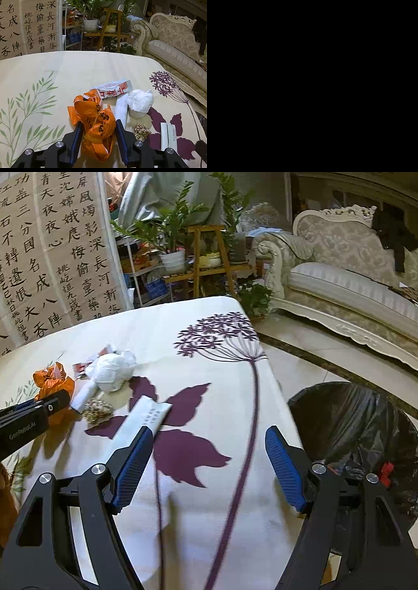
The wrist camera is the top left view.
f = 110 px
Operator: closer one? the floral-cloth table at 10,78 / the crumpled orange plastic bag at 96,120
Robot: the crumpled orange plastic bag
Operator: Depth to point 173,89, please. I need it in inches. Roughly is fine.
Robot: approximately 9 inches
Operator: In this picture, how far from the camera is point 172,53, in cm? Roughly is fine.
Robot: approximately 119 centimeters
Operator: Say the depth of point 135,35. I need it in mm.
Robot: approximately 1482 millimeters
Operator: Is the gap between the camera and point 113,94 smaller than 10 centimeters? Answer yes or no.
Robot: no
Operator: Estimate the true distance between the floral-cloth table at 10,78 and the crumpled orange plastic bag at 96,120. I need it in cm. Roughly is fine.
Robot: approximately 24 centimeters
